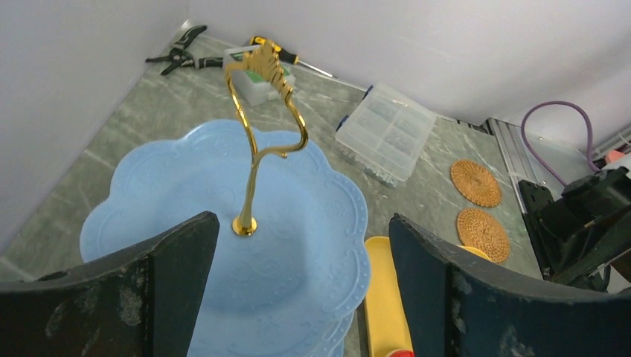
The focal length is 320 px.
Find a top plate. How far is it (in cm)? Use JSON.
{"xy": [290, 273], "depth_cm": 18.2}
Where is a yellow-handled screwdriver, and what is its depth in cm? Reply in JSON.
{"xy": [288, 57], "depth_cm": 67.8}
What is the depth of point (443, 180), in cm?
58.5
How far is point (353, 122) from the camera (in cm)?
53.7
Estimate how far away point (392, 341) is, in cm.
38.2
